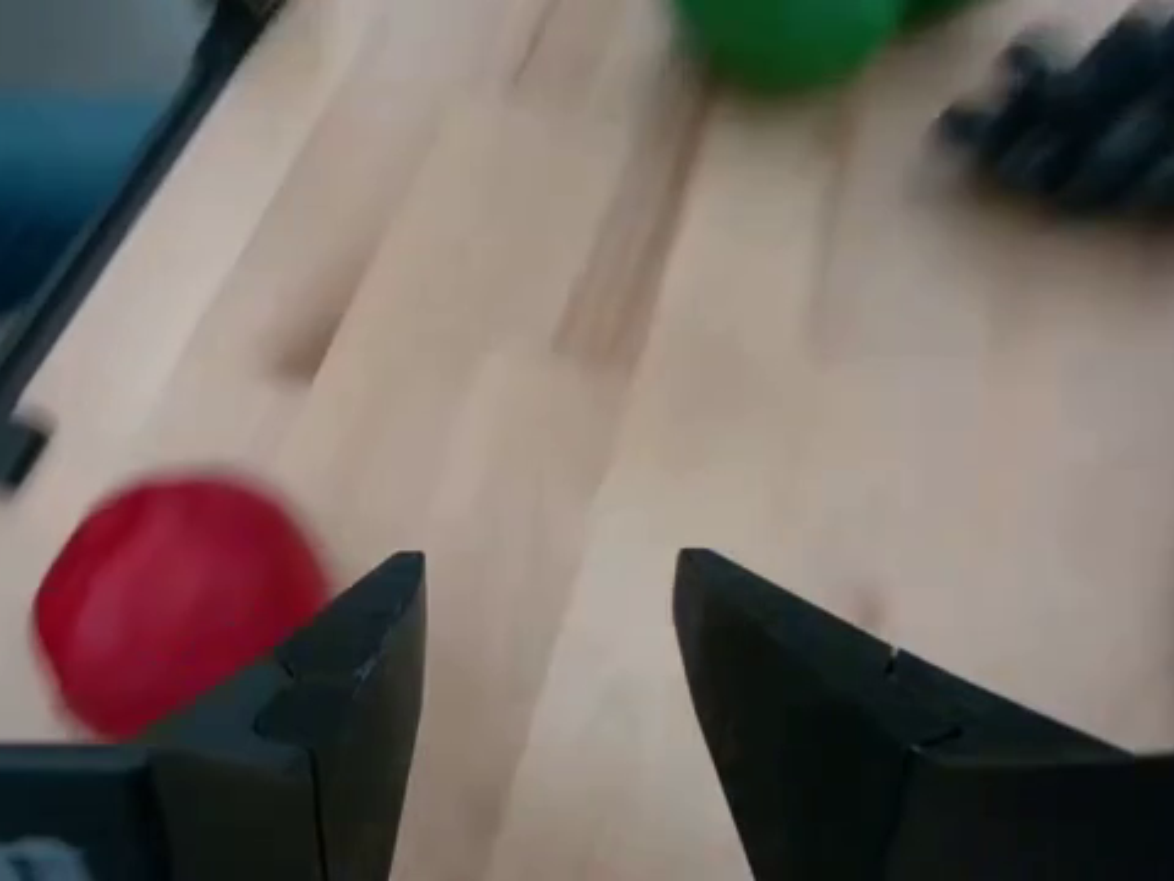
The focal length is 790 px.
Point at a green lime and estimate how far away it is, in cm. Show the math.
Position in the image: (781, 45)
Opposite edges: (693, 45), (881, 45)
Size in pixels = 881 - 693 = 188 px
Real size ~ 5.8 cm
Depth = focal length * real size / size in pixels = 790 * 5.8 / 188 = 24.4 cm
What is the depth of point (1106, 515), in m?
0.202
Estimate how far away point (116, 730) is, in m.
0.153
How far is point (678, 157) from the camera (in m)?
0.270
